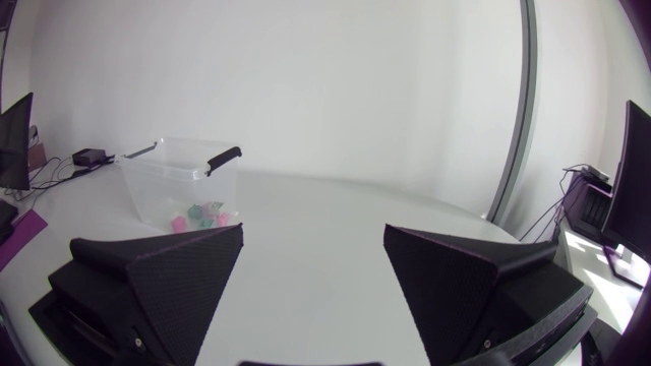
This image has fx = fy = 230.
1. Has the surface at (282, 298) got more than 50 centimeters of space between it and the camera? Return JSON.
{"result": false}
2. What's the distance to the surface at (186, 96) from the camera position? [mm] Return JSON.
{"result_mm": 730}
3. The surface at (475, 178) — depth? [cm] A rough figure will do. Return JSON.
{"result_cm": 76}
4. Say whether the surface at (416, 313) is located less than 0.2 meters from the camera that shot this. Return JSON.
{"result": true}
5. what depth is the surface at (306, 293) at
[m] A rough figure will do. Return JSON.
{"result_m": 0.35}
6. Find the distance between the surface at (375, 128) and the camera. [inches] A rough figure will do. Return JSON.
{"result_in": 29}
